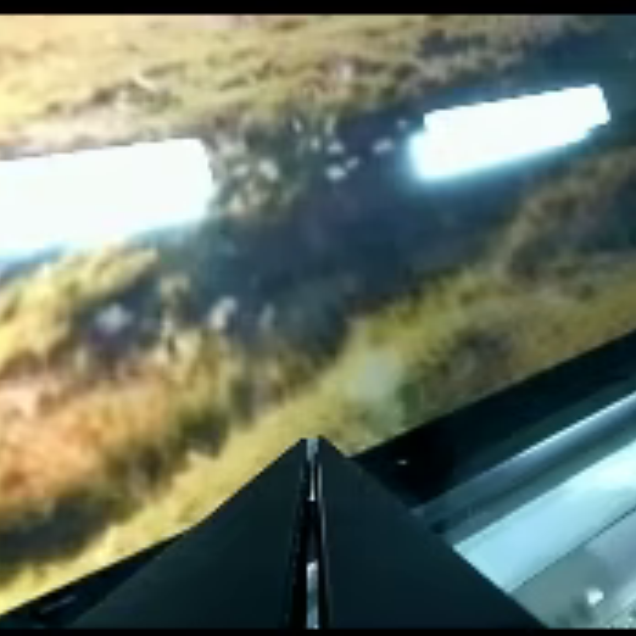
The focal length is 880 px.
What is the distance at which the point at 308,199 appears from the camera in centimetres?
46.6

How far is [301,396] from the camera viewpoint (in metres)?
0.454

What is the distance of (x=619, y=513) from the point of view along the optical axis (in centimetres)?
57.7

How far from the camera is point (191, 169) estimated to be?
42.6cm

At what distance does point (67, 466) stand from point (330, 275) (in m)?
0.171

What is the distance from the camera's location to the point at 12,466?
0.362 m

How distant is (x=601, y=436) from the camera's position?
0.587m

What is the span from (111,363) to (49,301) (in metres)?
0.039

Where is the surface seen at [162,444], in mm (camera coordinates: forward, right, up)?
(404, -72, -58)

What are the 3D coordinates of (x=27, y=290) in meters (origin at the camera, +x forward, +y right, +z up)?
(0.373, -0.124, 0.012)

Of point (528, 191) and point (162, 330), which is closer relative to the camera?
point (162, 330)

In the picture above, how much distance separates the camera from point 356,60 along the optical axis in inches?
19.51

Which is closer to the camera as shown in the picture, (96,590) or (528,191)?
(96,590)

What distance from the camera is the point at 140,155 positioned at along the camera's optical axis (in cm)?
41.1

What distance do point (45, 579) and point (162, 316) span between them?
0.126 meters

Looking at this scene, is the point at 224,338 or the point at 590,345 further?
the point at 590,345

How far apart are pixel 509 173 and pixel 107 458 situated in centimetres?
31.8

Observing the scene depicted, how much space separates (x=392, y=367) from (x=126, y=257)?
0.167m

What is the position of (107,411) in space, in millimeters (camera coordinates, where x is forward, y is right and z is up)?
(389, -94, -42)

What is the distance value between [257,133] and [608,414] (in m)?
0.315

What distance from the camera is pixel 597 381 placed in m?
0.594
